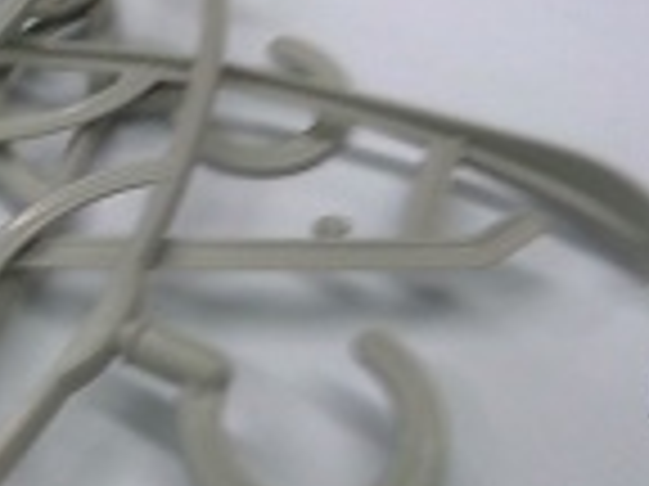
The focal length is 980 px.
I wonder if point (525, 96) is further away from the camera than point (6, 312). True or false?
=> true
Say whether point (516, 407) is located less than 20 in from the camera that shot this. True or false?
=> true
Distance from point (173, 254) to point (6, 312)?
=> around 2.1 in
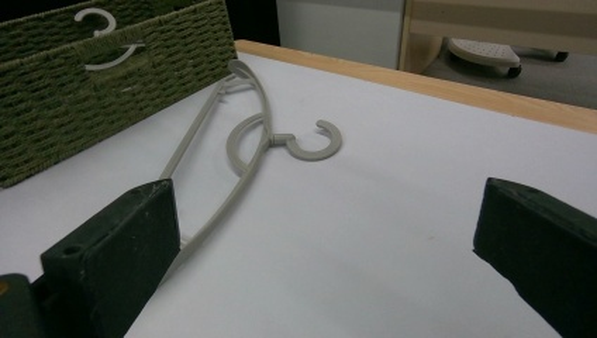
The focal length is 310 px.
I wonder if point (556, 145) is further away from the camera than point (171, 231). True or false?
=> true
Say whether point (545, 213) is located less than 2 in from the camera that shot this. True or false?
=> false
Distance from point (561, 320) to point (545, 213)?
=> around 0.9 in
